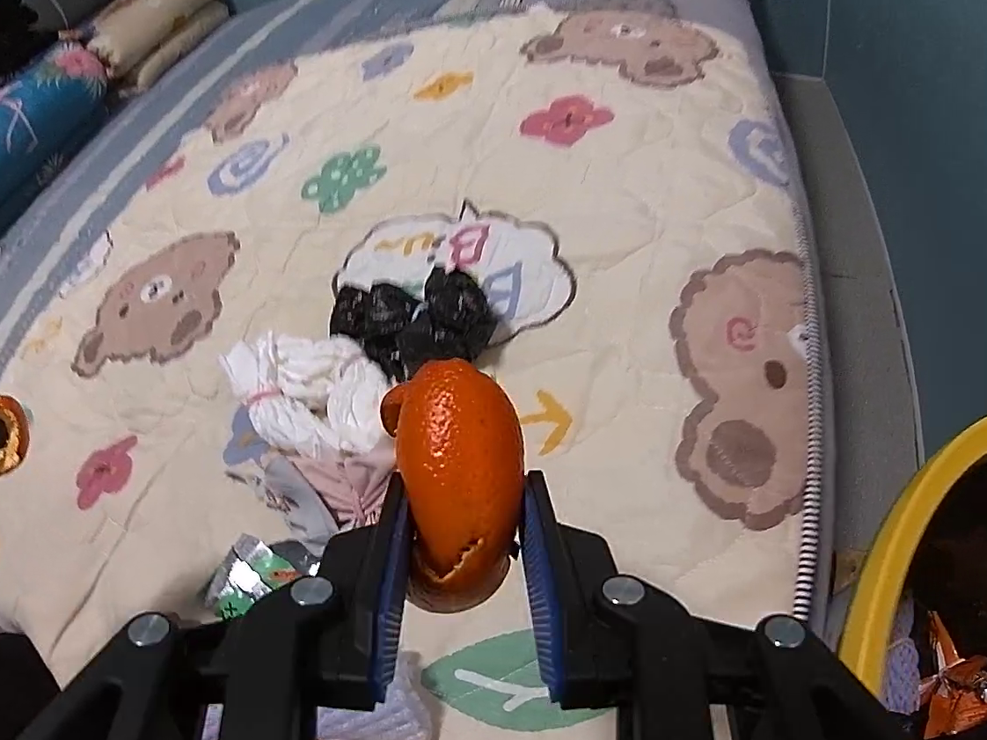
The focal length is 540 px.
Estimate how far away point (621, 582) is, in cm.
8.0
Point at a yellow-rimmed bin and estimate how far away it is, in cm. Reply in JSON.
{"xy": [895, 535], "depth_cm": 17.6}
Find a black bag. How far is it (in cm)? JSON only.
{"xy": [415, 311], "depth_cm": 35.0}
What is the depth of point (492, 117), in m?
0.50
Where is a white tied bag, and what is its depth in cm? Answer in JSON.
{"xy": [306, 395], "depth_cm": 34.4}
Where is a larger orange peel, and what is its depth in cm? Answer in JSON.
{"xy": [458, 452], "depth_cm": 10.4}
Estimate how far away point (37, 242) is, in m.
0.90
